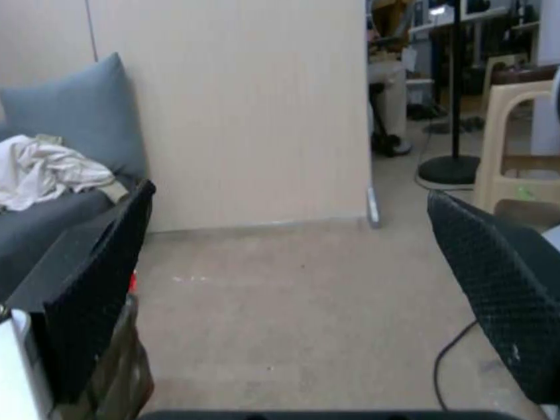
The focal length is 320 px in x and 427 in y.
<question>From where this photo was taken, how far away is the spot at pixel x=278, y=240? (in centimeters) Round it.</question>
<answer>147 cm.</answer>
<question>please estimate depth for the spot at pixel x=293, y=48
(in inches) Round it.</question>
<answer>Looks like 56 in.</answer>
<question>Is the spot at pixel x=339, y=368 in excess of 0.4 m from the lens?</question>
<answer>yes</answer>
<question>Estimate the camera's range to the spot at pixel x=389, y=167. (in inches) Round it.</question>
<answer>About 85 in.</answer>
